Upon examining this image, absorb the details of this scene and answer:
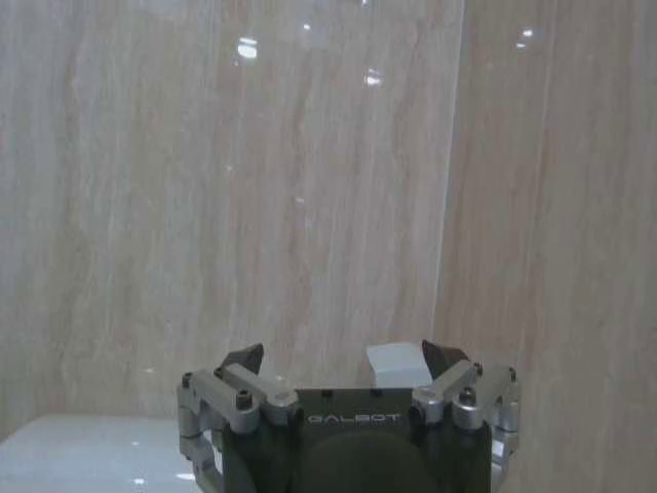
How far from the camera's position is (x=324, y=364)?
2.147ft

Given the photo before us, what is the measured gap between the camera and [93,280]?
60.3 centimetres

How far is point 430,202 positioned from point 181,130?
0.486 meters

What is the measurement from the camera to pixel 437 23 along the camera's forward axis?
651 millimetres

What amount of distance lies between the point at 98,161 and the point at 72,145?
47mm

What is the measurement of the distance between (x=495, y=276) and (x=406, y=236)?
19.9 centimetres

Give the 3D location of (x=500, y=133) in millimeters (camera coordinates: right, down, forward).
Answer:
(263, -137, 513)

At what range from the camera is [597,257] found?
0.331 meters

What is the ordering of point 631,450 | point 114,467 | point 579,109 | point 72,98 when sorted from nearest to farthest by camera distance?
point 631,450
point 579,109
point 114,467
point 72,98

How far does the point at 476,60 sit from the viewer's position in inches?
23.55

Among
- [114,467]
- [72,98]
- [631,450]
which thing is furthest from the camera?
[72,98]

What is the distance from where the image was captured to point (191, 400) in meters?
0.153

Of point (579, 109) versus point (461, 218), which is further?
point (461, 218)

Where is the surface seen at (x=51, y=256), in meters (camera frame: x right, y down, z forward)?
(-0.505, 0.007, 0.593)

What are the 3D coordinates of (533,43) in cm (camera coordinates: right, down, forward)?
(28.0, -21.5, 45.6)

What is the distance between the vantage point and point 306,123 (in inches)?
24.78

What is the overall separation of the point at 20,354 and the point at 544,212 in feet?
2.833

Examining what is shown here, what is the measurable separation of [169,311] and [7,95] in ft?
1.282

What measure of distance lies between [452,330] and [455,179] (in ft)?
0.706

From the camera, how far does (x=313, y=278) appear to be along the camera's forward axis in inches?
25.46

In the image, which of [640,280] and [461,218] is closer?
[640,280]

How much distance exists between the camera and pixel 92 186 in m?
0.595
